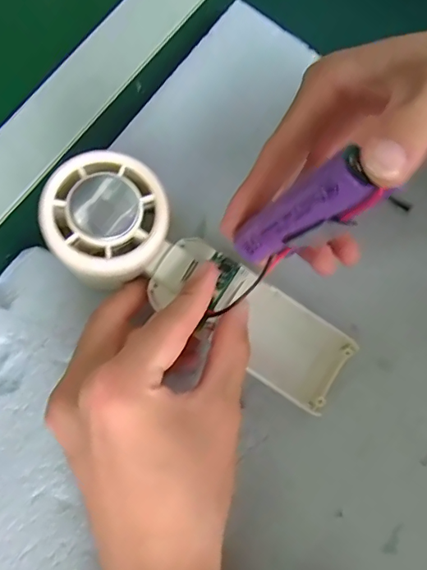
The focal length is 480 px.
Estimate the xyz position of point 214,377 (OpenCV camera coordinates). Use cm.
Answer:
(0.0, 3.8, 20.0)

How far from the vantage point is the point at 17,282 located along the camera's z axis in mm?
258

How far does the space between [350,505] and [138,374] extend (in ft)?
0.45

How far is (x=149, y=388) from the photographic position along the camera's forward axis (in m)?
0.18

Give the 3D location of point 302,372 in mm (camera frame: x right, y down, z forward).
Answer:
(46, 45, 249)

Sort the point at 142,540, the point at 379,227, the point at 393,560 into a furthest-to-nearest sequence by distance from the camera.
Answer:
1. the point at 379,227
2. the point at 393,560
3. the point at 142,540

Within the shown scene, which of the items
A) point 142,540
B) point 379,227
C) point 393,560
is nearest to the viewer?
point 142,540

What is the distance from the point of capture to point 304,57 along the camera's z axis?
11.36 inches

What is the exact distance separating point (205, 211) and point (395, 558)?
0.675ft

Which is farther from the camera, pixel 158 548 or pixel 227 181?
pixel 227 181

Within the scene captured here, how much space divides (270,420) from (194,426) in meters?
0.07

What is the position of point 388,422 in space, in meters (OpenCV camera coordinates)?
(0.090, 0.070, 0.246)

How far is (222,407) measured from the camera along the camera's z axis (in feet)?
0.64

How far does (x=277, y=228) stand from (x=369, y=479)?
14.0cm

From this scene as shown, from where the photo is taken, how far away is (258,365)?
248 mm

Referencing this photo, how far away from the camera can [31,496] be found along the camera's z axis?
9.32 inches

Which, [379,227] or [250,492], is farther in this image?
[379,227]

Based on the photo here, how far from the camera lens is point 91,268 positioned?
0.676 feet

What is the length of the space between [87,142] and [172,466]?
0.19 m

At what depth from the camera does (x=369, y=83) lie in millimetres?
191

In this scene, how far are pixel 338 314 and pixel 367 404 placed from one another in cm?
4.8

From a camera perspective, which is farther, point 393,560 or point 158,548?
point 393,560

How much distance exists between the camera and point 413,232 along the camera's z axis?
27.4 centimetres
